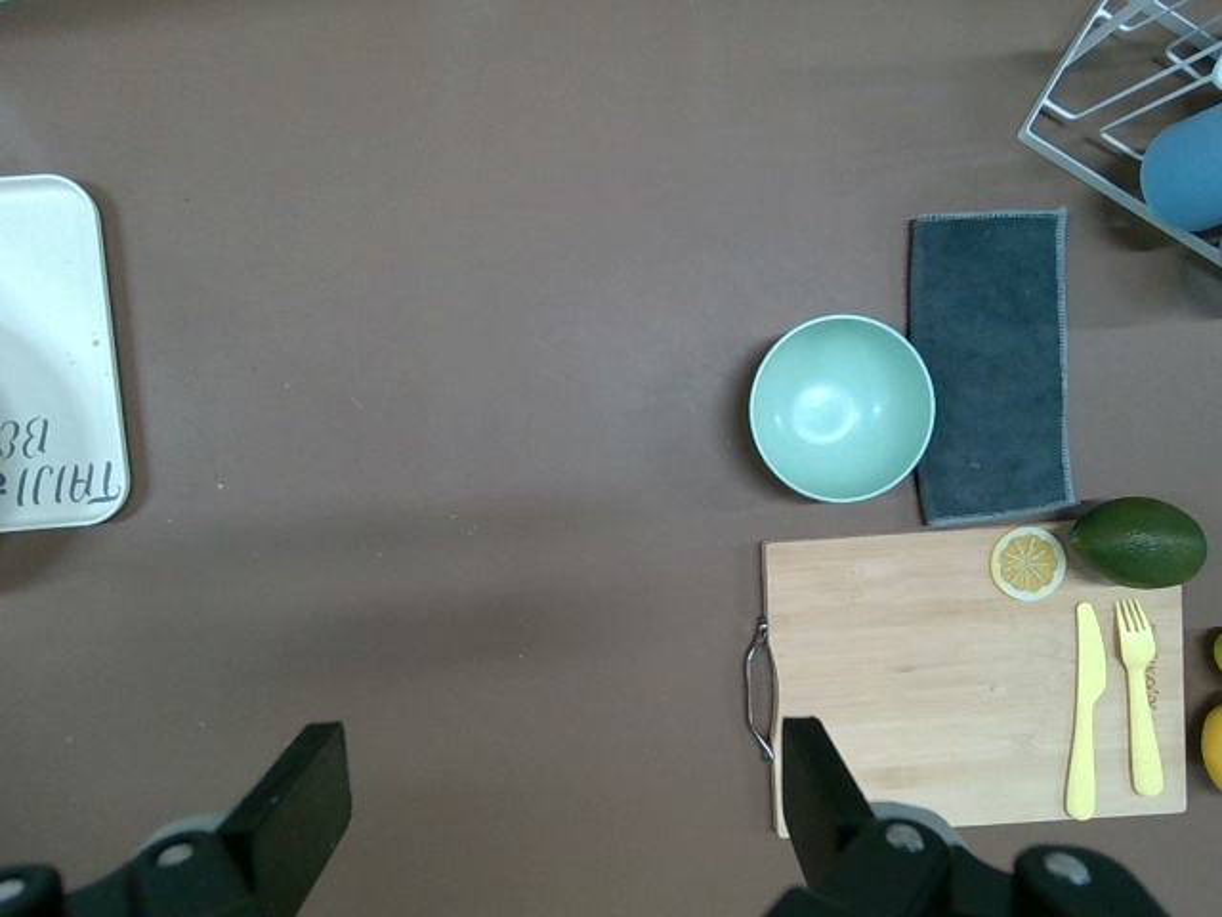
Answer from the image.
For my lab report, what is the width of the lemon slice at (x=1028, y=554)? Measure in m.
0.058 m
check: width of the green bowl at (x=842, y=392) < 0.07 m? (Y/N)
N
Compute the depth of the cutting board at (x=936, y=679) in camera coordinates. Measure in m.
0.575 m
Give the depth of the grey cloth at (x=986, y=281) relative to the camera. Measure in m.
0.568 m
